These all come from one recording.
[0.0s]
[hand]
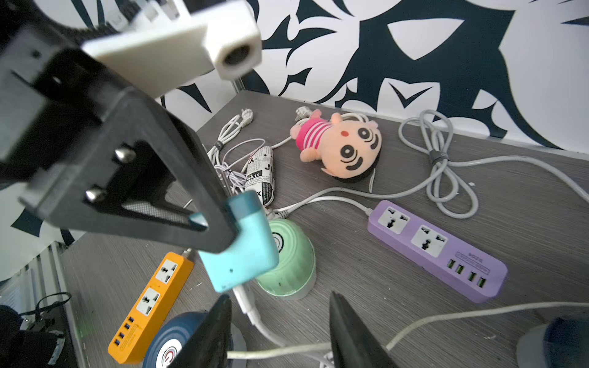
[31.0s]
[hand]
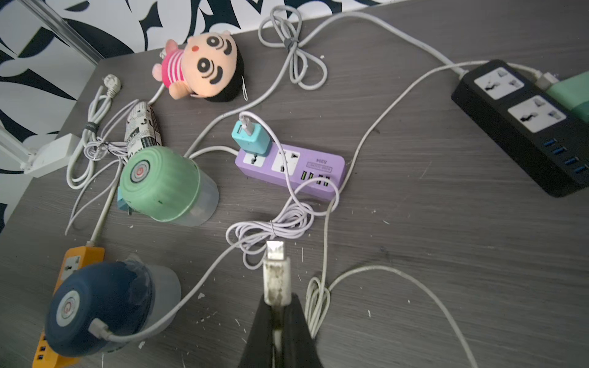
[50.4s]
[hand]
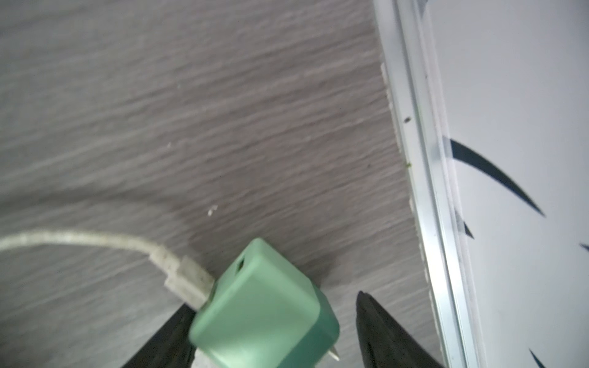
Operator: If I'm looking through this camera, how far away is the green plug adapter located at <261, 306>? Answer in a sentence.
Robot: From the lens, the green plug adapter located at <261, 306> is about 7.5 cm away.
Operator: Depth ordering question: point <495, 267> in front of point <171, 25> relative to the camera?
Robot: No.
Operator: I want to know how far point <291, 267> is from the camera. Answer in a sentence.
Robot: In camera coordinates, point <291, 267> has a depth of 9.0 cm.
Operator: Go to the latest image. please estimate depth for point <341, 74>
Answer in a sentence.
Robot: Measured from the camera, point <341, 74> is 9.2 cm away.
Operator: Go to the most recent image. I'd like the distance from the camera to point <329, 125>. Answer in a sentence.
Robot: Point <329, 125> appears at a camera distance of 9.4 cm.
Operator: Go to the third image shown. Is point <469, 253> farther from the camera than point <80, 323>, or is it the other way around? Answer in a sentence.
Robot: Given point <469, 253> and point <80, 323>, the farther one from the lens is point <469, 253>.
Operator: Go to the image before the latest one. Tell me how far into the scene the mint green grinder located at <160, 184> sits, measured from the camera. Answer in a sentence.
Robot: The distance from the camera to the mint green grinder located at <160, 184> comes out to 23.5 cm.
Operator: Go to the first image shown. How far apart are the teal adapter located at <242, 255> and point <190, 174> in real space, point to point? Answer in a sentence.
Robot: The vector from the teal adapter located at <242, 255> to point <190, 174> has a length of 4.8 cm.
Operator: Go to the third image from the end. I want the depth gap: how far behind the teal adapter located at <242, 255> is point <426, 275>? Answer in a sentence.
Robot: From the camera, point <426, 275> is more distant than the teal adapter located at <242, 255> by 17.4 cm.
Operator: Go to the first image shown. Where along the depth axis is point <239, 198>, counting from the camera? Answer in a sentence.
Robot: The distance from the camera to point <239, 198> is 11.4 cm.
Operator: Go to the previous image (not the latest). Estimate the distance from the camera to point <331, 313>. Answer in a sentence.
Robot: From the lens, point <331, 313> is about 23.5 cm away.
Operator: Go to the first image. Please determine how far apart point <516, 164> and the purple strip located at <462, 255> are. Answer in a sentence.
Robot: The segment joining point <516, 164> and the purple strip located at <462, 255> has a length of 21.0 cm.
